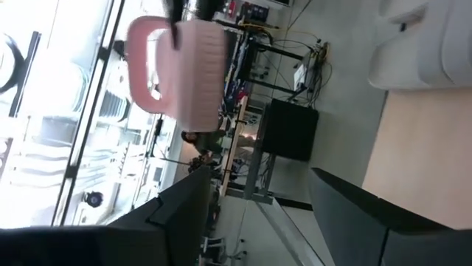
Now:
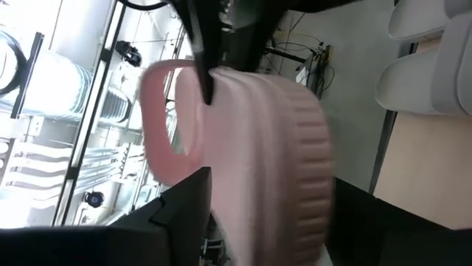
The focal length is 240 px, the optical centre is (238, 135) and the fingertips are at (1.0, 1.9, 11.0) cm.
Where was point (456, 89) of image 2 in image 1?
[440, 56]
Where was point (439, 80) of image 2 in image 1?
[425, 50]
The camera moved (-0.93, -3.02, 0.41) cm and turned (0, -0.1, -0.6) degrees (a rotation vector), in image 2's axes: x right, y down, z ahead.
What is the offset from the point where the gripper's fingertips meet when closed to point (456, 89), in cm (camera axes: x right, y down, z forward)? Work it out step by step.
Same point in image 1: (440, 56)
Lens distortion: small
Without the rotation = (440, 56) rotated by (0, 0.1, 0.6) degrees = (442, 58)
Disparity in y = 58 - 89 = -31 px
Pixels from centre = 58 - 135 = -77 px
Depth = (focal length * move down - pixels from centre * move ahead) / disparity = (240 * (-3.02) - (-77) * 0.41) / (-31) = (-724.8 - (-31.57)) / (-31) = -693.23 / (-31) = 22.4 cm
Right of the camera: about 20.7 cm
Down from the camera: about -4.3 cm
From the fingertips = (right, down, depth) - fingertips = (20.7, -4.3, 22.4) - (1.0, 1.9, 11.0) = (19.7, -6.2, 11.4) cm
Between the fingers? no
